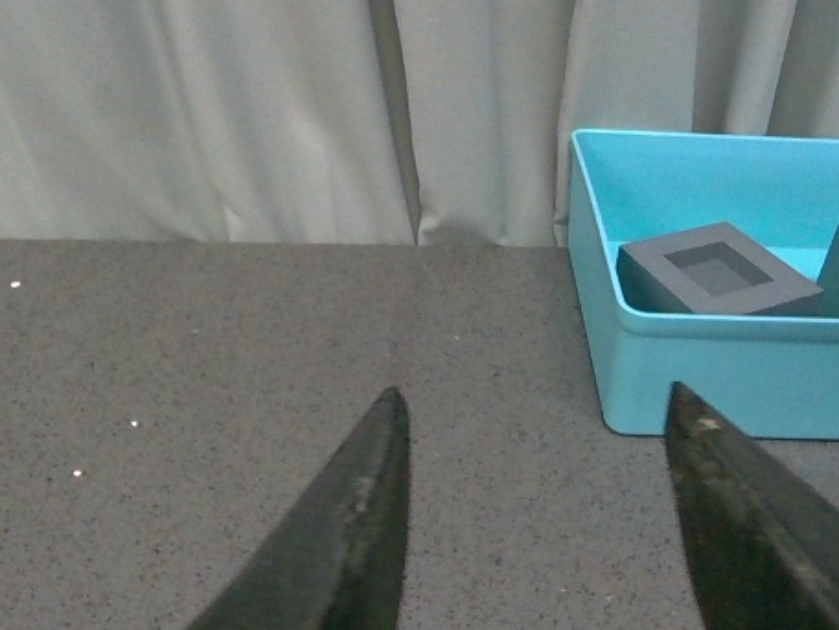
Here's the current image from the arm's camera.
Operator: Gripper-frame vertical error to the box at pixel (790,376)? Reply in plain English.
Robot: For the arm to point straight at the box at pixel (790,376), its up/down shift in the gripper frame is 7.5 inches down.
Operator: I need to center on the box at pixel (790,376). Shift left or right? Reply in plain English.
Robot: In this image, the box at pixel (790,376) sits on the gripper's right.
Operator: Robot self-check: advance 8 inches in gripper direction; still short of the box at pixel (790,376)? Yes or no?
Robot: Yes
